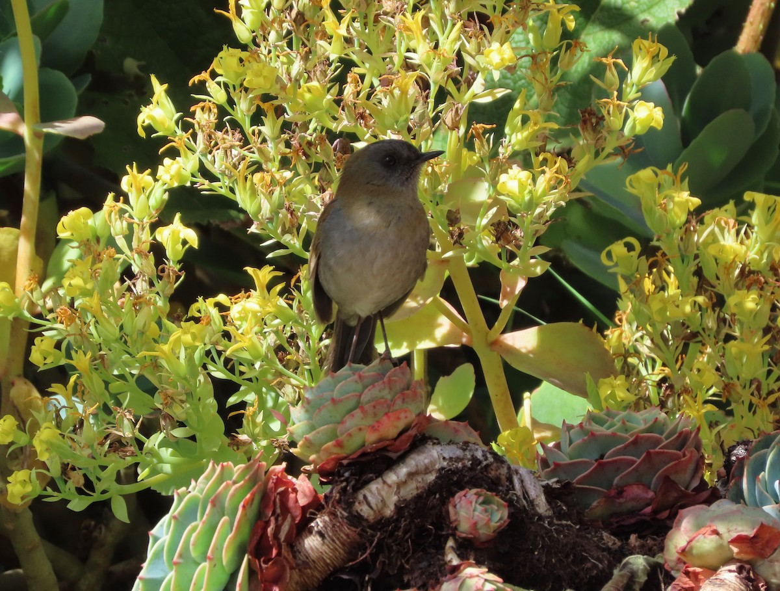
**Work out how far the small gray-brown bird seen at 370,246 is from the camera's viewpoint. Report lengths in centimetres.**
~87.6 centimetres

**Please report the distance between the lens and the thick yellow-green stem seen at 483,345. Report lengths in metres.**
~0.739 metres

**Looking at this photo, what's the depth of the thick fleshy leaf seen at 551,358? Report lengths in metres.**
~0.746 metres

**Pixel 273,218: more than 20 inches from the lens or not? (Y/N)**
Y

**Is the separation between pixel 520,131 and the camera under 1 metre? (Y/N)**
Y

